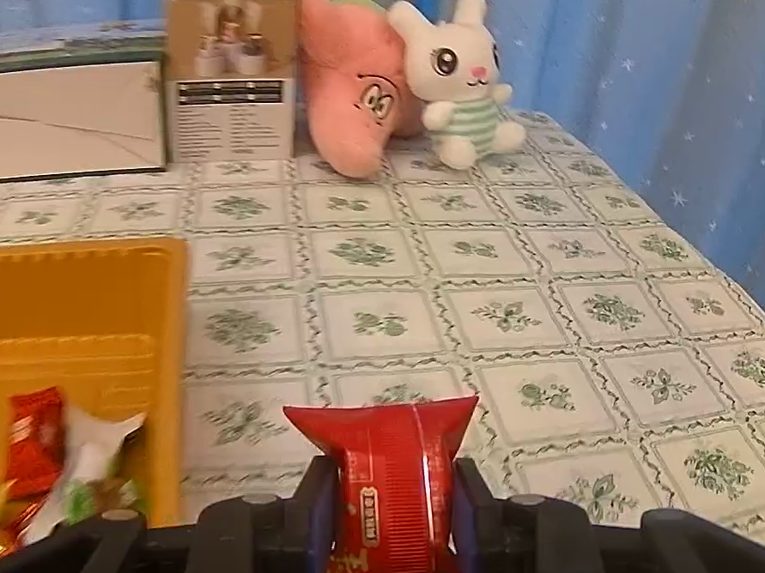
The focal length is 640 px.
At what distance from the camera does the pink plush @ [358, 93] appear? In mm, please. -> approx. 646mm
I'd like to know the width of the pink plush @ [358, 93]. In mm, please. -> approx. 110mm
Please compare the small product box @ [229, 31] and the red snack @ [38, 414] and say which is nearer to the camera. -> the red snack
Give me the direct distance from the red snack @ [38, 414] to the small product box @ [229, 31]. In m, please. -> approx. 0.423m
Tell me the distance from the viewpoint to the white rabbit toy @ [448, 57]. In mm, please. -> approx. 624mm
